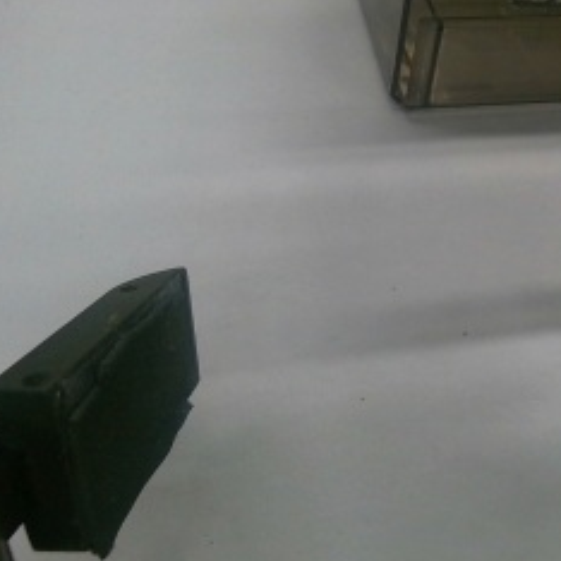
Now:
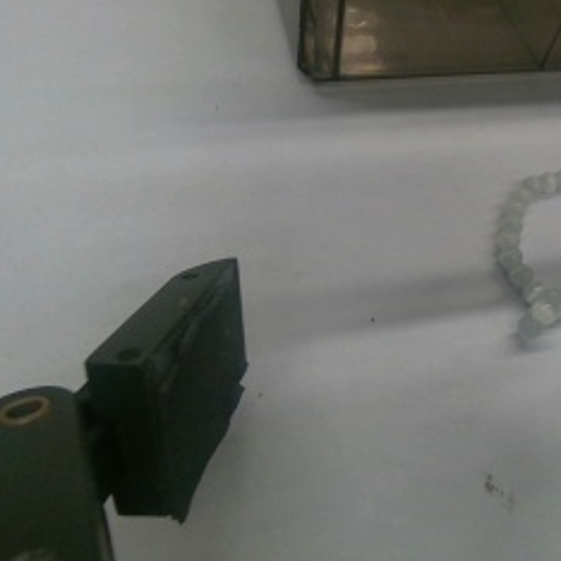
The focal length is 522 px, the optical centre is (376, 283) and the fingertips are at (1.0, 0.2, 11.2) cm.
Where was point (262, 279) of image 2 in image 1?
[339, 294]
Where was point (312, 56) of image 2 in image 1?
[405, 85]
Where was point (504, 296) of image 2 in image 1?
out of view
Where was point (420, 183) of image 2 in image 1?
[507, 205]
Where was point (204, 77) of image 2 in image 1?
[303, 105]
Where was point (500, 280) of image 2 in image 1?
out of view
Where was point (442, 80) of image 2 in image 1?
[525, 107]
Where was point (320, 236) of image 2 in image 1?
[413, 253]
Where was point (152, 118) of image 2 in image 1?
[257, 142]
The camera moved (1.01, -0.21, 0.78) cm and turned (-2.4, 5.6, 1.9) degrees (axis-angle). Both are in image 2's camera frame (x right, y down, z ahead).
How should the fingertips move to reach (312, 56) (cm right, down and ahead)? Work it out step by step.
Same point in image 1: (405, 85)
Lens distortion: small
Corrected for the turn = (405, 85) rotated by (2.4, -5.6, -1.9) degrees = (347, 60)
Disparity in x = 347 - 312 = 35 px
Pixels from centre = 347 - 376 = -29 px
Depth = (focal length × move right - pixels from centre × move ahead) / disparity = (522 × 1.01 - (-29) × 0.78) / 35 = (527.22 - (-22.62)) / 35 = 549.84 / 35 = 15.7 cm
Right of the camera = (x - centre x) × depth / focal length = (312 - 376) × 15.7 / 522 = -1.9 cm
Down from the camera = (y - centre y) × depth / focal length = (56 - 283) × 15.7 / 522 = -6.8 cm
From the fingertips = (right, down, depth) - fingertips = (-1.9, -6.8, 15.7) - (1.0, 0.2, 11.2) = (-2.9, -7.0, 4.5) cm
Between the fingers? no
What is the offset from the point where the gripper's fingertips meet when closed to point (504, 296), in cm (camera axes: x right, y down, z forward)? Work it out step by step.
Same point in image 1: out of view, so can't triangulate
Estimated depth ≈ 12.9 cm
Right of the camera = (x - centre x) × depth / focal length = (504 - 376) × 12.9 / 522 = 3.2 cm
Down from the camera = (y - centre y) × depth / focal length = (296 - 283) × 12.9 / 522 = 0.3 cm
From the fingertips = (right, down, depth) - fingertips = (3.2, 0.3, 12.9) - (1.0, 0.2, 11.2) = (2.2, 0.1, 1.7) cm
Between the fingers? no
